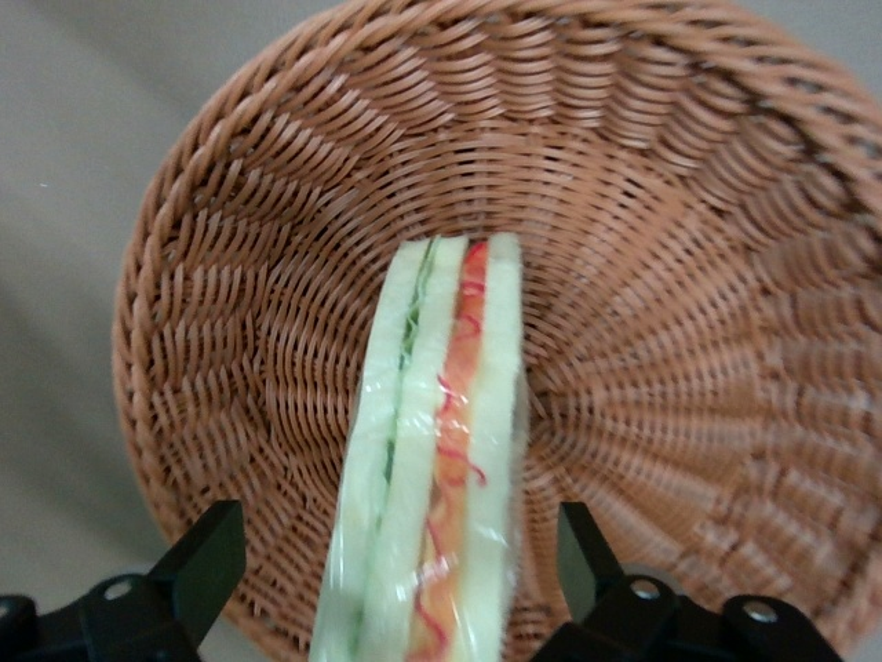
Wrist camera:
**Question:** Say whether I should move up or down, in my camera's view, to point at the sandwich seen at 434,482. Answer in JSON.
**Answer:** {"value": "up"}

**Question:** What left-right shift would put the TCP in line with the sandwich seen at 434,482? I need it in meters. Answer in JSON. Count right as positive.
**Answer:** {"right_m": 0.009}

